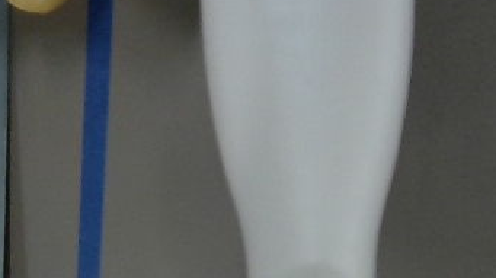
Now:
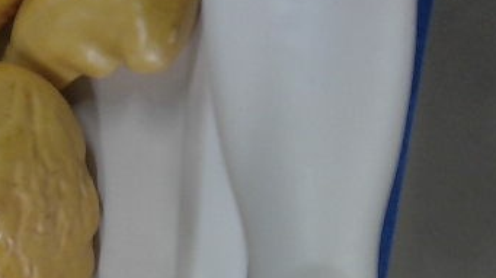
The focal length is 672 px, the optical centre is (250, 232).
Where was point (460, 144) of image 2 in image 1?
[136, 127]
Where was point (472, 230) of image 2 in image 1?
[150, 198]
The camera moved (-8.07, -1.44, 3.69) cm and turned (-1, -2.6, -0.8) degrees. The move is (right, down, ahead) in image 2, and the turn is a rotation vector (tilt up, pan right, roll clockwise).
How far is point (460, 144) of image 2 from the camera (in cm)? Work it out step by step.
Same point in image 1: (136, 127)
Lens distortion: small
Without the rotation = (136, 127) rotated by (1, 2.6, 0.8) degrees = (168, 114)
Disparity in x = 168 − 460 = -292 px
Pixels from centre = 168 − 250 = -82 px
Depth = (focal length × move right − pixels from centre × move ahead) ÷ disparity = (672 × (-8.07) − (-82) × 3.69) ÷ (-292) = (-5423.04 − (-302.58)) ÷ (-292) = -5120.46 ÷ (-292) = 17.5 cm
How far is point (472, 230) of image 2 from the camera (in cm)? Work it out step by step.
Same point in image 1: (150, 198)
Lens distortion: small
Without the rotation = (150, 198) rotated by (1, 2.6, 0.8) degrees = (181, 185)
Disparity in x = 181 − 472 = -291 px
Pixels from centre = 181 − 250 = -69 px
Depth = (focal length × move right − pixels from centre × move ahead) ÷ disparity = (672 × (-8.07) − (-69) × 3.69) ÷ (-291) = (-5423.04 − (-254.61)) ÷ (-291) = -5168.43 ÷ (-291) = 17.8 cm
